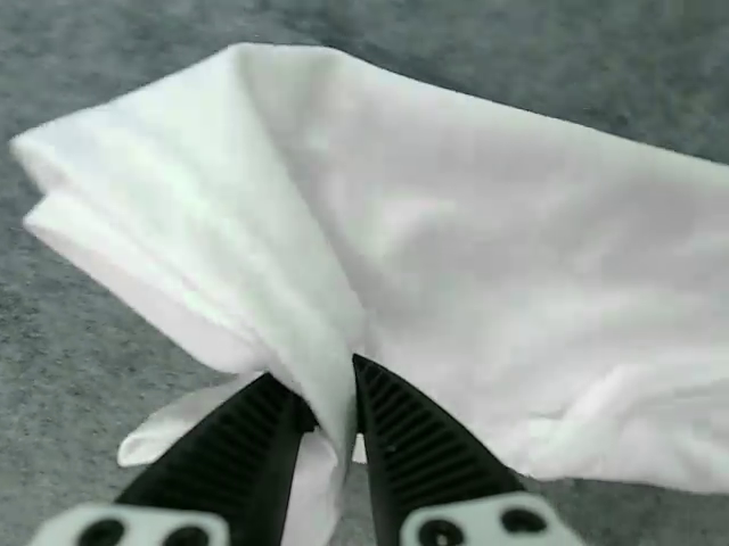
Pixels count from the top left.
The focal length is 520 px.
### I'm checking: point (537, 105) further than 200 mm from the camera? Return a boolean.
false

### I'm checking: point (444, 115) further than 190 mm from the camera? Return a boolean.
false

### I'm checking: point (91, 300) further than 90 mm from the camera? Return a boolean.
true

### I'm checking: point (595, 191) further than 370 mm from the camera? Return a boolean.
false

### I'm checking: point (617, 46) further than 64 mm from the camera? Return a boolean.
true

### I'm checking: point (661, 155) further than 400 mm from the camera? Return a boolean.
false

